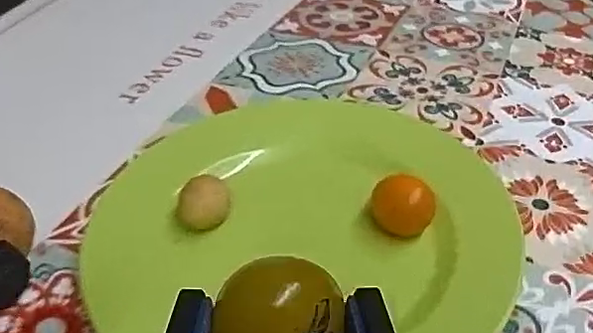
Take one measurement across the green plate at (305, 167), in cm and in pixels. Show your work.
Actual size ≈ 21.6 cm
Edges: (89, 222), (523, 244)
Size in pixels = √((523 - 89)² + (244 - 222)²) = 435 px
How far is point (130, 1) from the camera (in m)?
0.59
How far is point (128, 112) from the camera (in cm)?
42.3
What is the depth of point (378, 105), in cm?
40.8
